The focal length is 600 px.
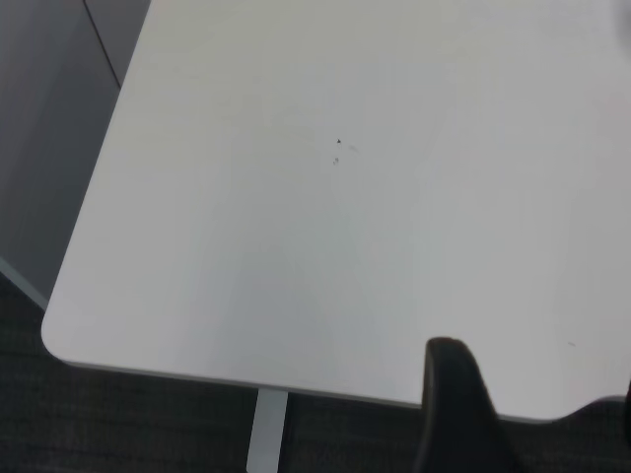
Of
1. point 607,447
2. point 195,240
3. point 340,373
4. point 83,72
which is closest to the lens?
point 340,373

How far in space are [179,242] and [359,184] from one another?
0.169 m

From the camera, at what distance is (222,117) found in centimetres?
58.9

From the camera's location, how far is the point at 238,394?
1403 mm

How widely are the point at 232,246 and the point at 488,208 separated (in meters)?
0.230

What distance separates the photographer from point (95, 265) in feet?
1.713

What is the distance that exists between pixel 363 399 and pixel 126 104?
0.364 meters

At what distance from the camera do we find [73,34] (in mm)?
968

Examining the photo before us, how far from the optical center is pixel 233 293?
508 millimetres

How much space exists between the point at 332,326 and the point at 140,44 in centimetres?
36.4

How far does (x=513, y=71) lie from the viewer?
1.989 feet

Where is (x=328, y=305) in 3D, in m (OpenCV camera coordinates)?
(0.005, 0.052, 0.502)

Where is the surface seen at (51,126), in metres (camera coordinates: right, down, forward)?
(-0.421, -0.183, 0.949)

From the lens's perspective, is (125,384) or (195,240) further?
(125,384)

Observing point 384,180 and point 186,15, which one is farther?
point 186,15

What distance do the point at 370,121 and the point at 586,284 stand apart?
24.3 centimetres

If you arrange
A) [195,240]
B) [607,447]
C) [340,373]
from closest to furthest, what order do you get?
[340,373]
[195,240]
[607,447]

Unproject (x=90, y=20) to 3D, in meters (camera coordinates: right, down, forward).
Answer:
(-0.384, -0.371, 1.010)

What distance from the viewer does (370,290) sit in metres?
0.507

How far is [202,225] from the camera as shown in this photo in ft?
1.764

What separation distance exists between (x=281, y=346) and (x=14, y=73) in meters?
0.611

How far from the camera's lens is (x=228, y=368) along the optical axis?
0.480 meters

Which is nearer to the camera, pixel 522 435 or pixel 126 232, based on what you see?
pixel 126 232
